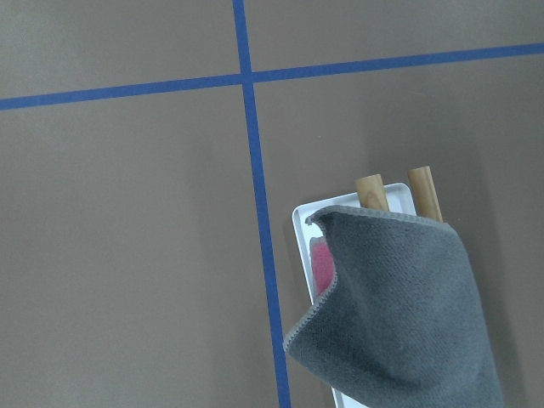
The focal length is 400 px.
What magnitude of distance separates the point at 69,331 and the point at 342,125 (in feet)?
0.973

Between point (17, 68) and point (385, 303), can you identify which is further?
point (17, 68)

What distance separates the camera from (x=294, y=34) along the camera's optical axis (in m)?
0.361

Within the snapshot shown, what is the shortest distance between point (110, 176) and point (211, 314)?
149mm

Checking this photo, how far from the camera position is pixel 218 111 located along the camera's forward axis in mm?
354

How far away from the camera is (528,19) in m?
0.368

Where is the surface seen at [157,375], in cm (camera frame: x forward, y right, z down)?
(33.5, -9.7, 14.3)

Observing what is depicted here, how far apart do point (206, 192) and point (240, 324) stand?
0.118 m

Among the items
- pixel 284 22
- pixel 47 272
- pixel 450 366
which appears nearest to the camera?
pixel 450 366

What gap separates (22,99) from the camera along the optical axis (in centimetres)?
35.1

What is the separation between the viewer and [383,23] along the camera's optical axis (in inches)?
14.34

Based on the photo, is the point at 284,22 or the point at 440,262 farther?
the point at 284,22

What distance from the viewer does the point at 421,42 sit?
0.364 meters

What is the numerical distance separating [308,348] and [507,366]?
0.691 feet

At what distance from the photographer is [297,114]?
355 mm

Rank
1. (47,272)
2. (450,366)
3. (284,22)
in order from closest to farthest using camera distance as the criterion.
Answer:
1. (450,366)
2. (47,272)
3. (284,22)

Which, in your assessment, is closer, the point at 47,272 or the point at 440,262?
the point at 440,262

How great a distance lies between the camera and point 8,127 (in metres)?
0.348

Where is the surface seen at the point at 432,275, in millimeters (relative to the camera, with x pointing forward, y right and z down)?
(213, 86, 37)

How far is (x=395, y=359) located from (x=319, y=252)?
0.094 meters

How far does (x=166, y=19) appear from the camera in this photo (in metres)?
0.359

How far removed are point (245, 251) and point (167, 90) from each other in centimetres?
15.9

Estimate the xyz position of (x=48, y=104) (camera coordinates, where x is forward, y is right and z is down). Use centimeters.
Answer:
(35.1, -20.0, -9.1)
